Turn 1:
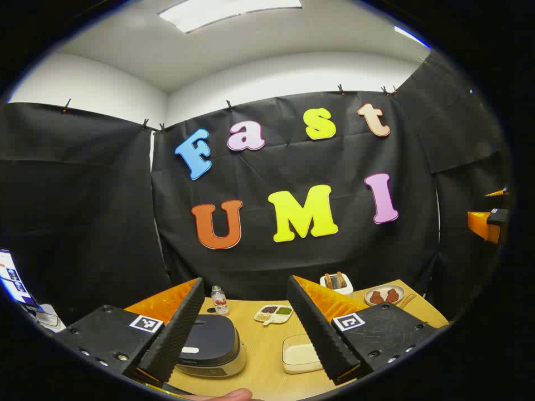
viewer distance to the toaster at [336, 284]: 58.3cm
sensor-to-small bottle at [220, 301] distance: 63.1cm
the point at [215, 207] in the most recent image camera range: 93.7cm
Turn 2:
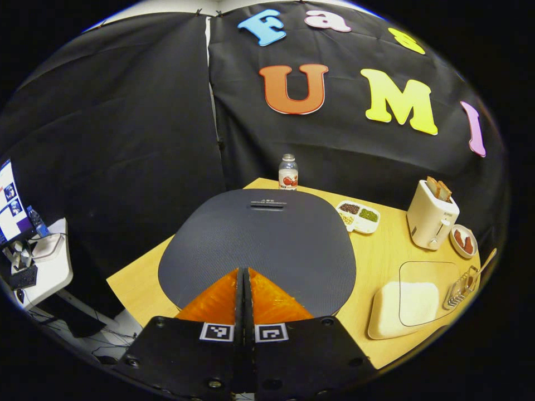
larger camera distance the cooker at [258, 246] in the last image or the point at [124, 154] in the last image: the point at [124, 154] in the last image
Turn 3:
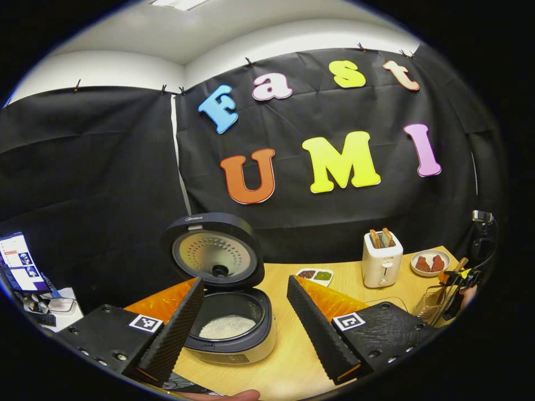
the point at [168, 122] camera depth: 95.5cm
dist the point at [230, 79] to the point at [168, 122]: 53.6cm
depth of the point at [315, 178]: 77.1cm
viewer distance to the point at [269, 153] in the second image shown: 73.4cm
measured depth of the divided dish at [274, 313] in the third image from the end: 60.4cm
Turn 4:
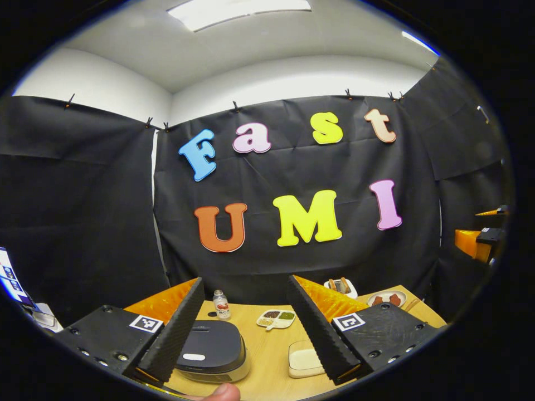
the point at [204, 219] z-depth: 91.8cm
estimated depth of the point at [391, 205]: 81.7cm
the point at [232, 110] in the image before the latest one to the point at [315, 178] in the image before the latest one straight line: 65.0cm
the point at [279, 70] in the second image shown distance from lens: 55.9cm
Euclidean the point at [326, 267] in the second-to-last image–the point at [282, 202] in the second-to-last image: 38.7cm
